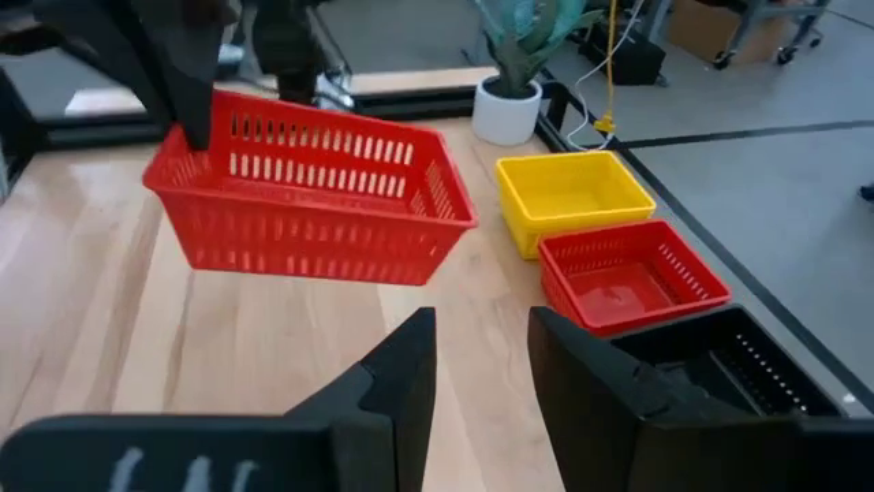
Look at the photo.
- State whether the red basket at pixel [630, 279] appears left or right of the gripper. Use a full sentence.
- To reach the red basket at pixel [630, 279], the hand has to go right.
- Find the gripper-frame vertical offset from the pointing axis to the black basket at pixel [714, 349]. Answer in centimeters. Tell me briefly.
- The gripper should go 17.5 centimeters down.
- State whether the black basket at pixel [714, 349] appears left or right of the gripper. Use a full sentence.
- To reach the black basket at pixel [714, 349], the hand has to go right.
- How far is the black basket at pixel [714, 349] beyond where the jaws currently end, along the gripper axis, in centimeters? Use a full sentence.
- Measured along the approach axis, the fingertips are short of the black basket at pixel [714, 349] by 25.7 centimeters.
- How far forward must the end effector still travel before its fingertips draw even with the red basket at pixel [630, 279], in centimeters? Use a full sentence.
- Looking down the gripper's axis, the fingertips are behind the red basket at pixel [630, 279] by 34.7 centimeters.
